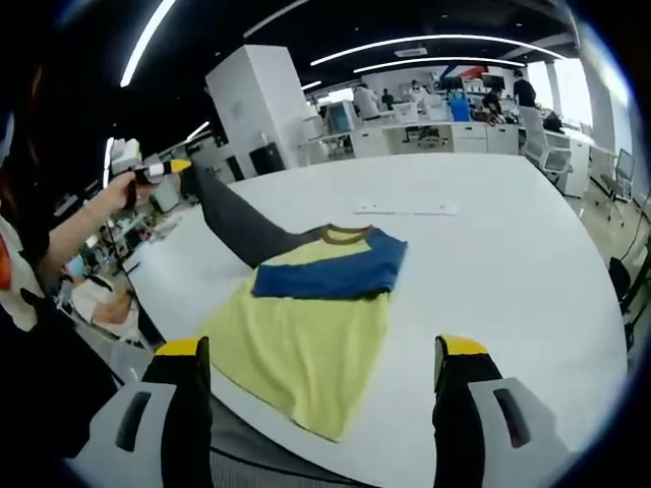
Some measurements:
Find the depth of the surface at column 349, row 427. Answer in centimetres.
19.1 centimetres.
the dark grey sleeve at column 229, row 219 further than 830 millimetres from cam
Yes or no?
No.
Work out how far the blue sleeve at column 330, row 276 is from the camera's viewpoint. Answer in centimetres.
43.2 centimetres.
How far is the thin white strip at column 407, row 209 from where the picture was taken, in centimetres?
54.9 centimetres.
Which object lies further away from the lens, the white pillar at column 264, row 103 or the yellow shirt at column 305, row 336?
The white pillar.
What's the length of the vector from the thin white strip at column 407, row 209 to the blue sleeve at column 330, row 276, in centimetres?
29.3 centimetres.
